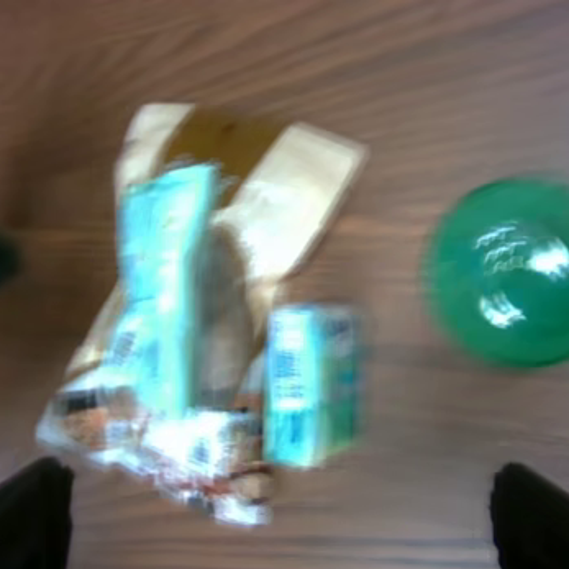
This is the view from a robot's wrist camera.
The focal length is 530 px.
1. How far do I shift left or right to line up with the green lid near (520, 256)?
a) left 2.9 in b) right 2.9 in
b)
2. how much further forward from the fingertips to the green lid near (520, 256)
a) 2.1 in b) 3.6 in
b)
